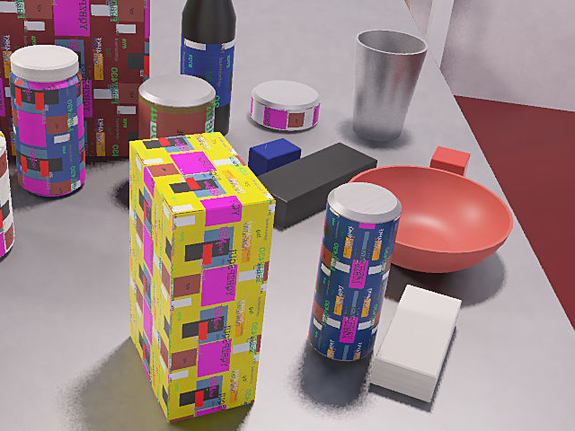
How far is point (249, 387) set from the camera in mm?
560

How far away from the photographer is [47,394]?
0.557 m

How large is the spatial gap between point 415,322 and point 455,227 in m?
0.189

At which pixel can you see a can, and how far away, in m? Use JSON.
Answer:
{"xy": [353, 269], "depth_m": 0.569}

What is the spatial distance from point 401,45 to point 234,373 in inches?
21.75

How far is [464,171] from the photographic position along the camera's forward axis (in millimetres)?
847

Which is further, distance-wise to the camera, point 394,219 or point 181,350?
point 394,219

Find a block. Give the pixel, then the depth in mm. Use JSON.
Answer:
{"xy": [416, 343], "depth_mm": 605}

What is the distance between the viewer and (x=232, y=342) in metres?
0.530

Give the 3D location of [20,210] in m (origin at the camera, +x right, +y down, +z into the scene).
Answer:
(-0.256, -0.005, 0.755)

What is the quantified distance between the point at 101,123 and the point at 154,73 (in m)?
0.256

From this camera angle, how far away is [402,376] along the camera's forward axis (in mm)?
586

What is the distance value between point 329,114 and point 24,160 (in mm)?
407

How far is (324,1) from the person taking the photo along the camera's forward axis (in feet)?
4.742

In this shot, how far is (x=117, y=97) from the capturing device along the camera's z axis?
83.0cm

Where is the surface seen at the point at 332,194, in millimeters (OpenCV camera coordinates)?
(32, -15, 569)

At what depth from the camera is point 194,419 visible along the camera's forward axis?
1.808 feet

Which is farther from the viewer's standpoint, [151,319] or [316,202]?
[316,202]

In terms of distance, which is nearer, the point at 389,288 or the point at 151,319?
the point at 151,319
